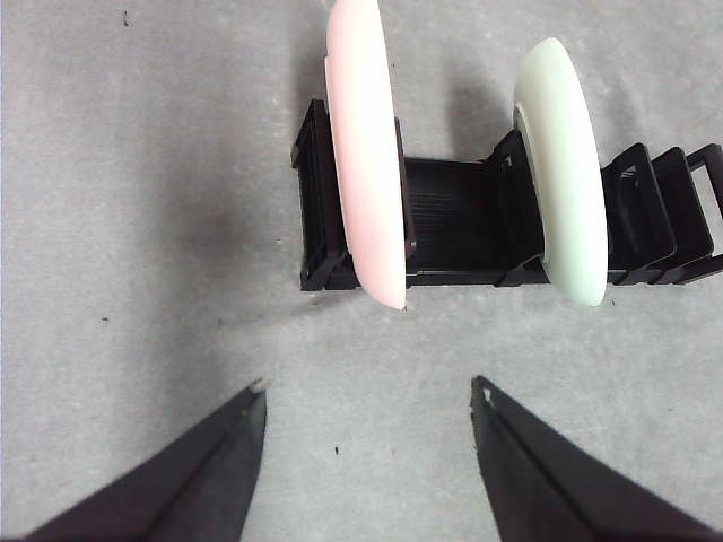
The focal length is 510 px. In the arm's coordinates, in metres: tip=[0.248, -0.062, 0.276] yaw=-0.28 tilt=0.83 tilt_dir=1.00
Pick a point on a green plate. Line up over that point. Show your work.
Green plate: pixel (560, 168)
Where the gripper would land: (256, 468)
Error right in the picture ~ 0.148 m
Error up in the picture ~ 0.160 m
Picture right, in the arm's axes = (cos(yaw), sin(yaw)) = (cos(-0.28), sin(-0.28)) = (0.961, -0.276)
Picture up, in the arm's axes = (-sin(yaw), cos(yaw)) = (0.276, 0.961)
Move = error right * picture right + error up * picture up = 0.148 * (0.961, -0.276) + 0.160 * (0.276, 0.961) = (0.186, 0.113) m
New position = tip + move = (0.248, -0.062) + (0.186, 0.113) = (0.434, 0.051) m
Distance to move = sqrt(0.186**2 + 0.113**2) = 0.218 m
Lined up to begin with (within 0.02 m)? 0.218 >= 0.02, so no
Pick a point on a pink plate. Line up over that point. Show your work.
Pink plate: pixel (368, 148)
Where the gripper would land: (256, 468)
Error right in the picture ~ 0.022 m
Error up in the picture ~ 0.135 m
Picture right, in the arm's axes = (cos(yaw), sin(yaw)) = (cos(-0.28), sin(-0.28)) = (0.961, -0.276)
Picture up, in the arm's axes = (-sin(yaw), cos(yaw)) = (0.276, 0.961)
Move = error right * picture right + error up * picture up = 0.022 * (0.961, -0.276) + 0.135 * (0.276, 0.961) = (0.058, 0.124) m
New position = tip + move = (0.248, -0.062) + (0.058, 0.124) = (0.306, 0.062) m
Distance to move = sqrt(0.058**2 + 0.124**2) = 0.137 m
Lined up to begin with (within 0.02 m)? 0.137 >= 0.02, so no
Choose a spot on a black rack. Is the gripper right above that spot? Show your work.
Black rack: pixel (453, 215)
Where the gripper would land: (256, 468)
Error right in the picture ~ 0.151 m
Error up in the picture ~ 0.210 m
Picture right, in the arm's axes = (cos(yaw), sin(yaw)) = (cos(-0.28), sin(-0.28)) = (0.961, -0.276)
Picture up, in the arm's axes = (-sin(yaw), cos(yaw)) = (0.276, 0.961)
Move = error right * picture right + error up * picture up = 0.151 * (0.961, -0.276) + 0.210 * (0.276, 0.961) = (0.203, 0.160) m
New position = tip + move = (0.248, -0.062) + (0.203, 0.160) = (0.451, 0.098) m
Distance to move = sqrt(0.203**2 + 0.160**2) = 0.258 m
Lined up (within 0.02 m)? 0.258 >= 0.02, so no
